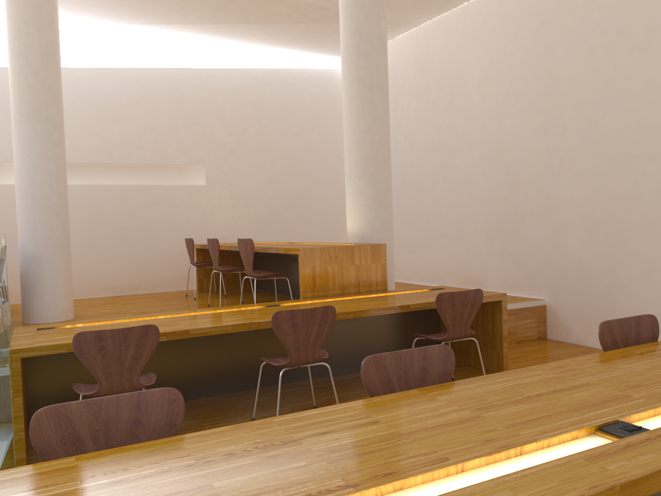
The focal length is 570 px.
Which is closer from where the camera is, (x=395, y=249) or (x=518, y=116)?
(x=518, y=116)

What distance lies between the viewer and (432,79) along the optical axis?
22.3 ft

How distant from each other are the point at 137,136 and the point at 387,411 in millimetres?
6450

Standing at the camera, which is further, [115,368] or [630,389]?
[115,368]

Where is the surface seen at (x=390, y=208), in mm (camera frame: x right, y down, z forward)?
(547, -354, 5186)

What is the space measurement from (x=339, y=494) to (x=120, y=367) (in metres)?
1.88

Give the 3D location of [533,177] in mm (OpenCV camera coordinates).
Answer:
(1955, -681, 5511)

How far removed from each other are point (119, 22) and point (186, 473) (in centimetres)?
660

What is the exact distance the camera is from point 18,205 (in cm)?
506

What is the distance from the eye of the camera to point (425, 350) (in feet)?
6.64

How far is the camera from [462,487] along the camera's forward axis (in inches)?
44.6

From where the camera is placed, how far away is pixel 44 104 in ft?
16.5

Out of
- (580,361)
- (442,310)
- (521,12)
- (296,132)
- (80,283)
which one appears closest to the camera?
(580,361)

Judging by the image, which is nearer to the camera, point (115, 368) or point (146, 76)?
point (115, 368)

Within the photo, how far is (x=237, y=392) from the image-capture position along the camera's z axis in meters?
4.01

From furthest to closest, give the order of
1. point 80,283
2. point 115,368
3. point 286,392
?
point 80,283 > point 286,392 > point 115,368

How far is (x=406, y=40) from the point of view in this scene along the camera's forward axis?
7.24 meters

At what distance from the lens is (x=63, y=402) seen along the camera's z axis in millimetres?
3502

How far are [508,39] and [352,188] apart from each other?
2.28 meters

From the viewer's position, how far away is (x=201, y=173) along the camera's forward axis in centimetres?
779

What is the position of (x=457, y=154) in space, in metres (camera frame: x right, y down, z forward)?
(1.44, -1.05, 6.47)

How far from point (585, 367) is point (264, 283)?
5303 mm

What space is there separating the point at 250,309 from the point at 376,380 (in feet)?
6.56
